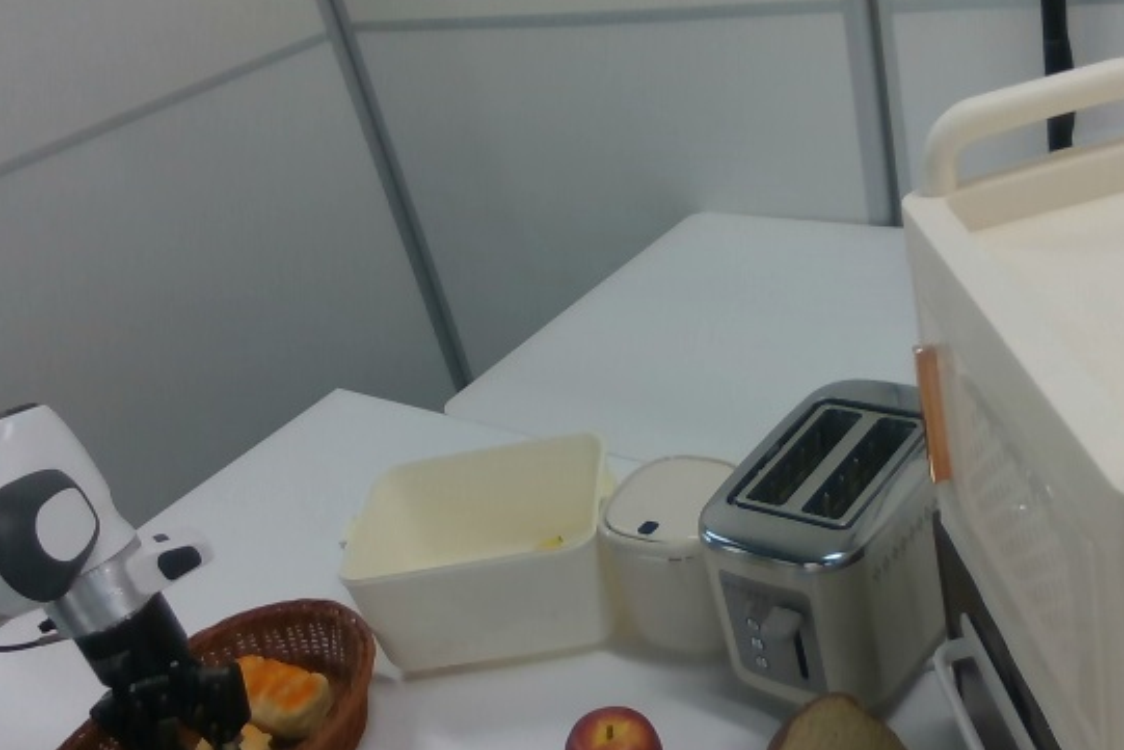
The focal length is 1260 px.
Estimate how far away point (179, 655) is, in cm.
103.3
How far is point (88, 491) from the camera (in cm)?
97.2
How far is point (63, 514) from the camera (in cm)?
91.0
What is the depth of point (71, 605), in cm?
97.6
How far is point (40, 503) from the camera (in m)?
0.890
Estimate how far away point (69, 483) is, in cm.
93.1
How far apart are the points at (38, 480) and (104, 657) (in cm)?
16.9
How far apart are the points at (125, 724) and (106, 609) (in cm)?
14.5
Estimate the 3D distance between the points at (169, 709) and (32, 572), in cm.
21.4
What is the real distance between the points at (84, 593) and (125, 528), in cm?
6.1
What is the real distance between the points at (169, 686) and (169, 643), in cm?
4.1
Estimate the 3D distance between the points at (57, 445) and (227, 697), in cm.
24.4
